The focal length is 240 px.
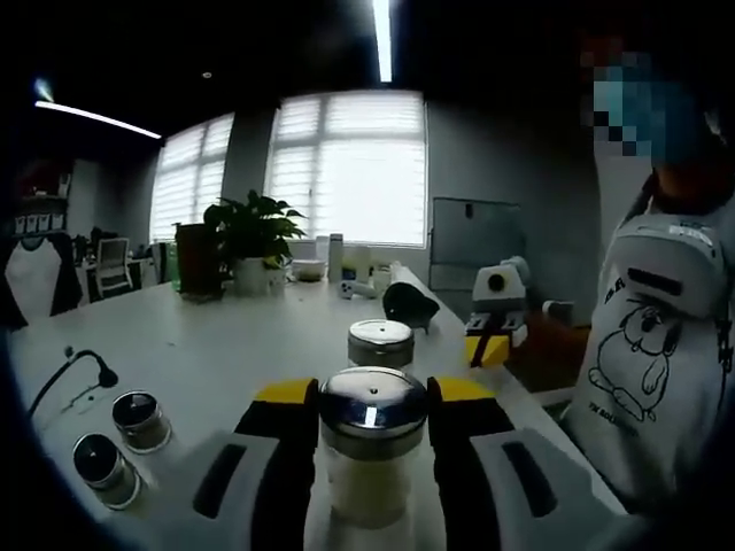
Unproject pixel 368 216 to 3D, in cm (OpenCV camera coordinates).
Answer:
(-7.6, -56.4, 237.3)

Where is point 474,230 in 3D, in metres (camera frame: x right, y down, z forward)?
(0.904, -0.389, 2.053)

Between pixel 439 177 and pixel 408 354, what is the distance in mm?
2337

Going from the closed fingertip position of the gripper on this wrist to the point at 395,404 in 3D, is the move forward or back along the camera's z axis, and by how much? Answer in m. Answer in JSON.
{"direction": "back", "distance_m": 0.021}

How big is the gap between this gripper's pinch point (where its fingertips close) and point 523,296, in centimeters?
25.4

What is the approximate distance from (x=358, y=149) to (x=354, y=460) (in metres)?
2.602

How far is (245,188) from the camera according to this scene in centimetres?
235.5

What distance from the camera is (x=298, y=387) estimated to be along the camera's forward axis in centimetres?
9.3

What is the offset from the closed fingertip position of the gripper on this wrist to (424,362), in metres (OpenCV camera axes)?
(0.085, 0.100, 0.259)

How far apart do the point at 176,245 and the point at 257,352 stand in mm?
700

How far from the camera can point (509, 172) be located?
2.087 metres

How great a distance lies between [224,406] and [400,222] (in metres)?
2.277

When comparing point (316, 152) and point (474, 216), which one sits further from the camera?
point (316, 152)

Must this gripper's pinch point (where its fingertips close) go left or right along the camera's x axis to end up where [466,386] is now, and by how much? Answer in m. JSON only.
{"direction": "right", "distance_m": 0.046}

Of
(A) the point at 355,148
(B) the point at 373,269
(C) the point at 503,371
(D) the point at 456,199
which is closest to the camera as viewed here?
(C) the point at 503,371

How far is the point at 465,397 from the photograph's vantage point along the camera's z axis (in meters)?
0.090

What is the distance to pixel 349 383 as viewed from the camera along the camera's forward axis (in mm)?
118

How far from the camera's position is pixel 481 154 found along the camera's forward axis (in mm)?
2116

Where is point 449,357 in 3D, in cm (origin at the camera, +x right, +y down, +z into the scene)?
(13.2, 15.1, 40.0)

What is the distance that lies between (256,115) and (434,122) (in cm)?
211.6

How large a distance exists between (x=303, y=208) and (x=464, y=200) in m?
1.611

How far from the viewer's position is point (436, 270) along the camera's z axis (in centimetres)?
212.3

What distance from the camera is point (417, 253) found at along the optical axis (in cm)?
230.8

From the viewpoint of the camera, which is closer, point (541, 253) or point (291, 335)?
point (291, 335)

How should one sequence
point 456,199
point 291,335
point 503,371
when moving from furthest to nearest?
point 456,199 > point 291,335 > point 503,371

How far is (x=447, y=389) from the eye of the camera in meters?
0.100
